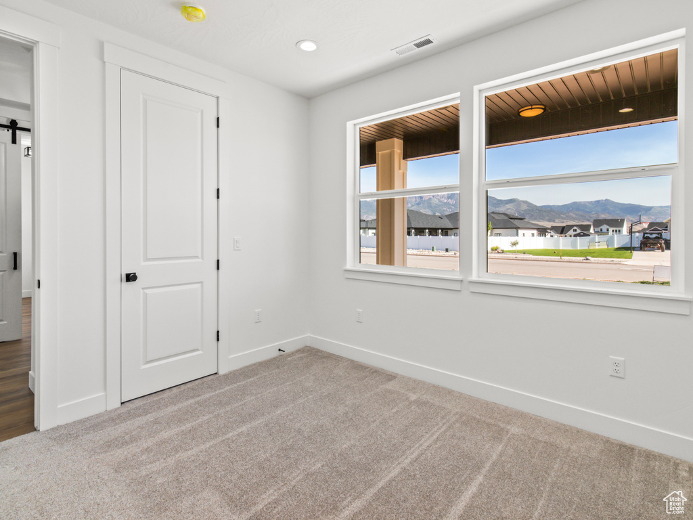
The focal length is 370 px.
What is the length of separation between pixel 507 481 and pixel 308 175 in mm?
3107

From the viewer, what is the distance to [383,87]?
322cm

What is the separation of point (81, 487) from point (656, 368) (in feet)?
9.97

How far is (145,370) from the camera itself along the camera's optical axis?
271cm

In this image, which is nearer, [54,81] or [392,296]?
[54,81]

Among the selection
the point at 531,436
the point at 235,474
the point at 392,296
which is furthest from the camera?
the point at 392,296

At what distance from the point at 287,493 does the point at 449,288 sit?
1801mm

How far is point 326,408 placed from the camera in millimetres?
2545

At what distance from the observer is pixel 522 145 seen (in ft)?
8.55

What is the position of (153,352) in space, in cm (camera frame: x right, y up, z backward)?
(-144, -69, -275)

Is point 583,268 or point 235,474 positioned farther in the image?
point 583,268

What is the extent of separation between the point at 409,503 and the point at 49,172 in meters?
2.69

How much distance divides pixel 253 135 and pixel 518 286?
255 centimetres

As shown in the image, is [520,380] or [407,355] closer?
[520,380]

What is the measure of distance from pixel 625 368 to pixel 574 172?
1.23m

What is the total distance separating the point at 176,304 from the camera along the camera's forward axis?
2.88 meters

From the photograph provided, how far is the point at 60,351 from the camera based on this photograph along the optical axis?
2312 mm

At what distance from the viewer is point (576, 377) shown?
2316 mm

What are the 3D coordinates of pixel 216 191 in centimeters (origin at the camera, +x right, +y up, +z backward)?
(-109, 58, -308)

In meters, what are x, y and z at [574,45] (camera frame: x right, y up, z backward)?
(1.40, 1.31, -2.26)

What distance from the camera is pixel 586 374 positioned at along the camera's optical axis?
7.49 feet

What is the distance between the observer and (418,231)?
320cm

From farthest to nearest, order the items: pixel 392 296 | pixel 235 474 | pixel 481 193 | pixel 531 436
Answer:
pixel 392 296, pixel 481 193, pixel 531 436, pixel 235 474
